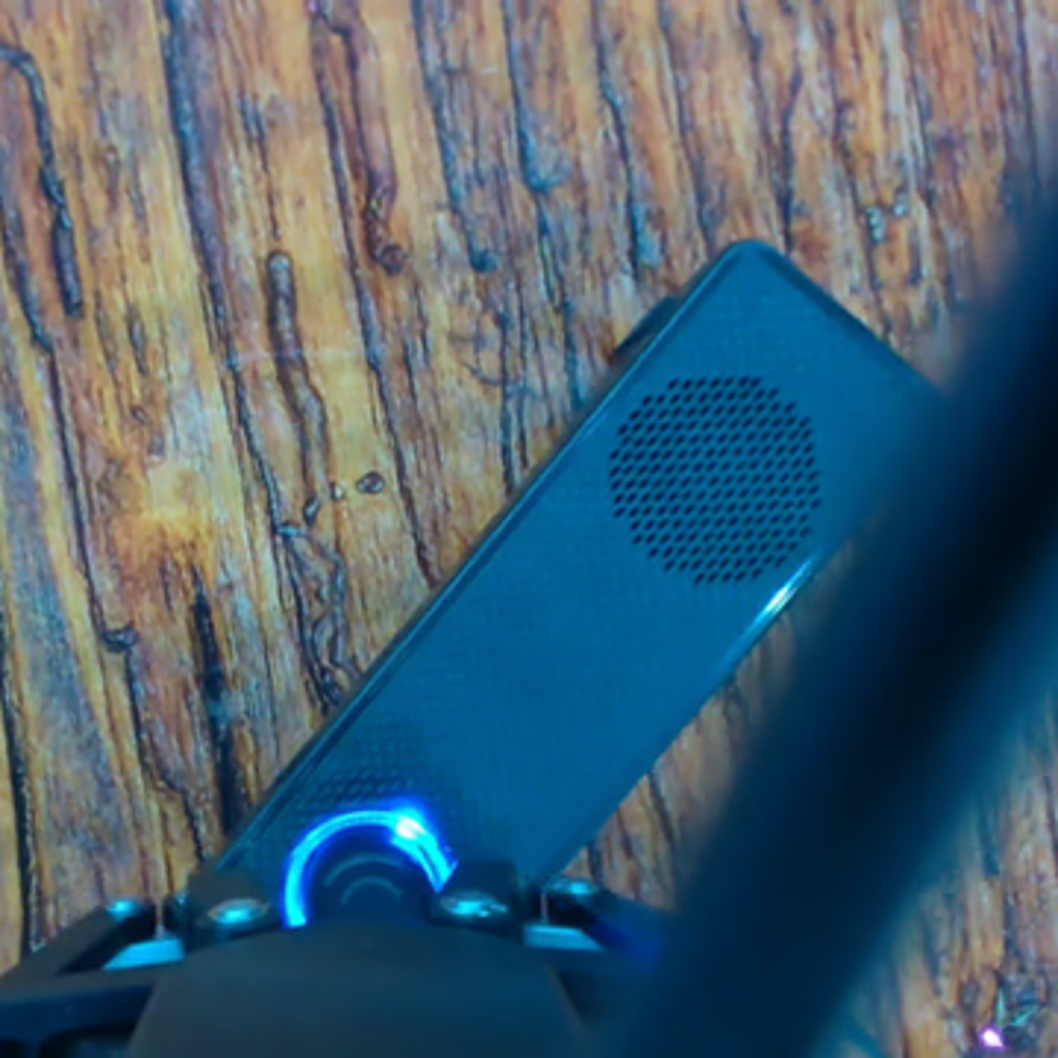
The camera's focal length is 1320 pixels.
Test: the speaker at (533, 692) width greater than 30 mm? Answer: yes
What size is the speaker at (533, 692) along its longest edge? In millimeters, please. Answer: 141
